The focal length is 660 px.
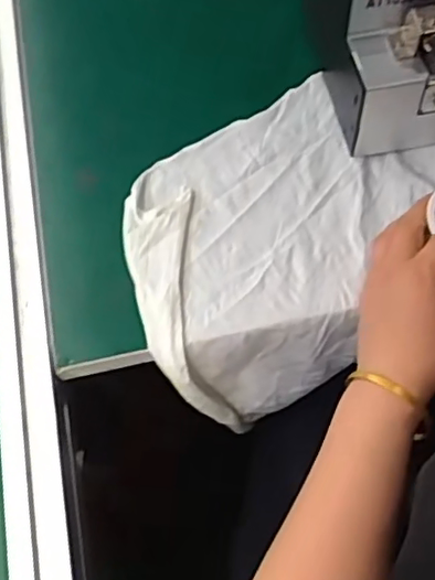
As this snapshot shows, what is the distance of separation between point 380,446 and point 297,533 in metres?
0.076

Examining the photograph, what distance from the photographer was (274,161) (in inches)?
21.89

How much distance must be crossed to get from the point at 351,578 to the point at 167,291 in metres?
0.230

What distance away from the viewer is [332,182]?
21.25 inches

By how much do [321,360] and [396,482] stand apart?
153 mm

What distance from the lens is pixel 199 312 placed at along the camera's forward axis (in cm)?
49.4

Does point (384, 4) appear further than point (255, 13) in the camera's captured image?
No

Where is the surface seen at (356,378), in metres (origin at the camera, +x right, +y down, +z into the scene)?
(0.091, 0.059, 0.433)

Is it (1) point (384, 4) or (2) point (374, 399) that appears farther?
(1) point (384, 4)

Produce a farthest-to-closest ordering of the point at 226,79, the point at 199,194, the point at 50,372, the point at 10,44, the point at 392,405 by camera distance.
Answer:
the point at 226,79
the point at 10,44
the point at 199,194
the point at 50,372
the point at 392,405

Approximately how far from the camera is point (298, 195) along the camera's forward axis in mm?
549

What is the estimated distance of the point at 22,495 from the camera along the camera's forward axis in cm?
45.3

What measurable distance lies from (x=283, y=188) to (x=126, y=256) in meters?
0.141

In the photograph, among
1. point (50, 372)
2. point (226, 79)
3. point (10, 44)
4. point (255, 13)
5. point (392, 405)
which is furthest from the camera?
point (226, 79)

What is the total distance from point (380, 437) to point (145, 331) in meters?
0.186

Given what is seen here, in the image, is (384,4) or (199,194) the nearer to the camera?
(384,4)

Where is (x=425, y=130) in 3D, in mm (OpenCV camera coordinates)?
(168, -129, 538)

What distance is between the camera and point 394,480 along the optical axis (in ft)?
1.337

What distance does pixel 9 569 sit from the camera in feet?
1.456

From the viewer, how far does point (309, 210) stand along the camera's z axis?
538mm

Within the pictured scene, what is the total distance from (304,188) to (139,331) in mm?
184

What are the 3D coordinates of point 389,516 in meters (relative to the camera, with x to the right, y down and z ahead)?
(0.105, 0.139, 0.401)

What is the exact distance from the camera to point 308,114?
0.585 m
